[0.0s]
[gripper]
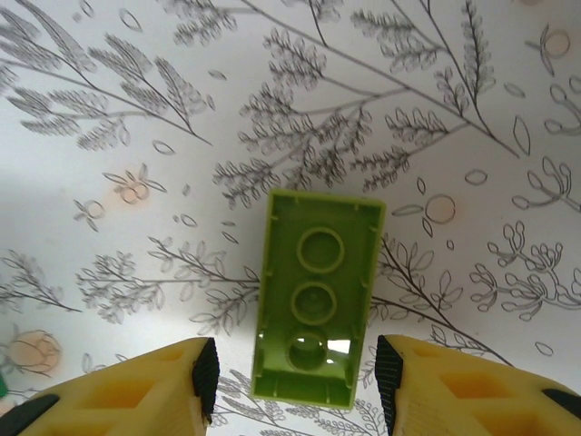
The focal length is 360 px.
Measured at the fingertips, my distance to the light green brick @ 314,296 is 1.6 cm.
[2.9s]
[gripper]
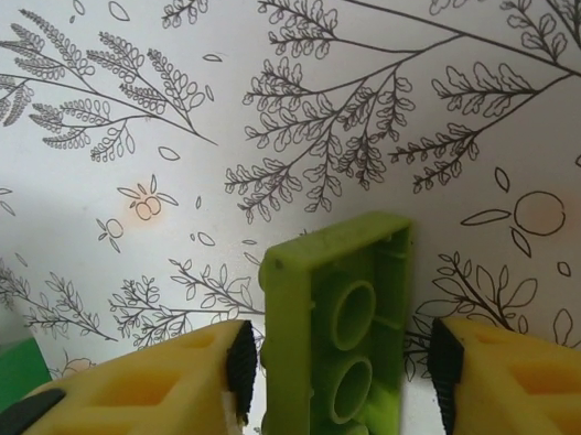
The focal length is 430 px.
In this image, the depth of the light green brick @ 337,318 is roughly 8.4 cm.
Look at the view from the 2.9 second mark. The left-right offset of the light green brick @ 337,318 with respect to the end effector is 0.2 cm left.
